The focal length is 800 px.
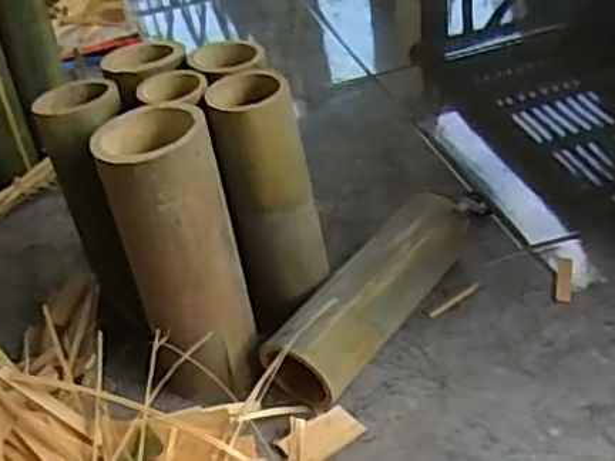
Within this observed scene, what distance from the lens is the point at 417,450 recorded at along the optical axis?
2.371 feet

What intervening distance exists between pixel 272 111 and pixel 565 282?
1.268 feet

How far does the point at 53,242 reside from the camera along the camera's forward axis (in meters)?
1.046

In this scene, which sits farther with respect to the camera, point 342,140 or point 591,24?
point 591,24

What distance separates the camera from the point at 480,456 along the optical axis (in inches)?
27.99

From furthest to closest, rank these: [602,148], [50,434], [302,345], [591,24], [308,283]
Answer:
1. [591,24]
2. [602,148]
3. [308,283]
4. [302,345]
5. [50,434]

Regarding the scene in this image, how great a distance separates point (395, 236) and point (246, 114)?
0.763 feet

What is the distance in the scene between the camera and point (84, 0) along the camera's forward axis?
1.724 meters

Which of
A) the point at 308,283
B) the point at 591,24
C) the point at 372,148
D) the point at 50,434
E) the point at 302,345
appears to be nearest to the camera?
the point at 50,434

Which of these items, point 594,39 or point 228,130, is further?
point 594,39

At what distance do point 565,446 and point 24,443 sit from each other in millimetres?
467

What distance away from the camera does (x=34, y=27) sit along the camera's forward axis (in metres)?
1.035

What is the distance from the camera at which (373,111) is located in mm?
1256

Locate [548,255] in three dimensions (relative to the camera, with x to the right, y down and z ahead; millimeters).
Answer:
(271, 28, 898)

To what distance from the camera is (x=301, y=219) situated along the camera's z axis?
0.781m

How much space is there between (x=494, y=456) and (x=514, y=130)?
4.197 feet

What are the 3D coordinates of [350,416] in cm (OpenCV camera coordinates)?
(4.1, 17.5, 75.1)

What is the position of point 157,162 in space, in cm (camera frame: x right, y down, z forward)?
(-12.3, -5.5, 64.7)

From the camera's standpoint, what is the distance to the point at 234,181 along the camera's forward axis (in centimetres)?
73.0

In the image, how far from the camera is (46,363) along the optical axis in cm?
80.2

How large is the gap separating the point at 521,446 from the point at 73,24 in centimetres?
129.8

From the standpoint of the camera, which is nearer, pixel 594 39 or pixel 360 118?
pixel 360 118

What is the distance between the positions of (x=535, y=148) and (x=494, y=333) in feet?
3.570
